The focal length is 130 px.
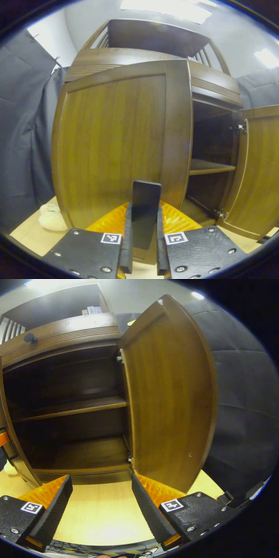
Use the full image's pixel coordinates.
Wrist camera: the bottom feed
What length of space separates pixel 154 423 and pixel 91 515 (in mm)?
421

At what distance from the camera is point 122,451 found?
0.556m

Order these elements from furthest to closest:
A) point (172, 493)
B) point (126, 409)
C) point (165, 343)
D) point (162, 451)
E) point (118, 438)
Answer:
1. point (118, 438)
2. point (126, 409)
3. point (162, 451)
4. point (165, 343)
5. point (172, 493)

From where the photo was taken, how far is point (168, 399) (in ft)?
0.616

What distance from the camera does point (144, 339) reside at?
19.0cm

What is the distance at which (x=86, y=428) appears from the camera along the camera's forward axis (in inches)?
26.25

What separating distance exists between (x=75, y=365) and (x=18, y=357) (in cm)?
32.0

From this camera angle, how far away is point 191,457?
0.154m

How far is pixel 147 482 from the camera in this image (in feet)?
0.403

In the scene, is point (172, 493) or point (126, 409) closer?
point (172, 493)

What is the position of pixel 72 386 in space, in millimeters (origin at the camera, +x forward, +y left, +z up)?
(545, 332, 192)

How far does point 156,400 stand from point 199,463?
0.460ft

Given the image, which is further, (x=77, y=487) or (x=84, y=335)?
(x=77, y=487)

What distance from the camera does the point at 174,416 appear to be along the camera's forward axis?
184 mm

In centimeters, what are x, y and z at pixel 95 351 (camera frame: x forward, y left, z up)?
(35.6, 13.3, 27.1)

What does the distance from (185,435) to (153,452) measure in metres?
0.129

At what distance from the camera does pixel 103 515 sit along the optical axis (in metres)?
0.299
